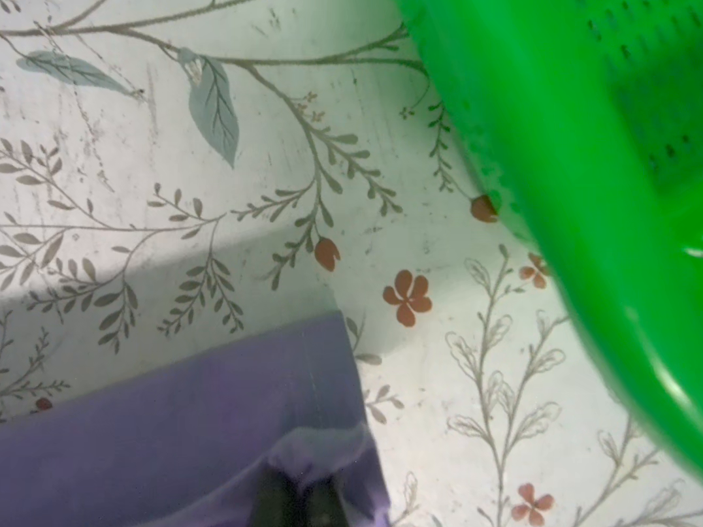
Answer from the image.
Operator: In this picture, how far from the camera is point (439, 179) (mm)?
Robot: Approximately 154 millimetres.
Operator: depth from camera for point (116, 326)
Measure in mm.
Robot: Approximately 143 millimetres.
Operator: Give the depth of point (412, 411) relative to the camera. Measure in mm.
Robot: About 157 millimetres.
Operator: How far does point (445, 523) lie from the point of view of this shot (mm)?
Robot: It's 161 millimetres away.
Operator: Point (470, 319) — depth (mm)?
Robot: Close to 158 millimetres.
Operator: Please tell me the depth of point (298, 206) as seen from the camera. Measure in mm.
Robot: It's about 148 millimetres away.
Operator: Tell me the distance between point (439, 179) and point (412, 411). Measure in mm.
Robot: Best guess: 75 millimetres.
